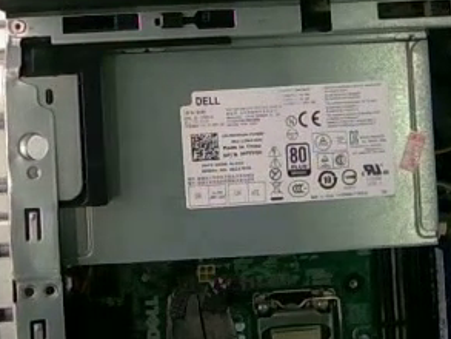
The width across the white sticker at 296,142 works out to 0.042 m.
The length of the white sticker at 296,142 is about 0.077 m.
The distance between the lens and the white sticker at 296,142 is 0.223 m.
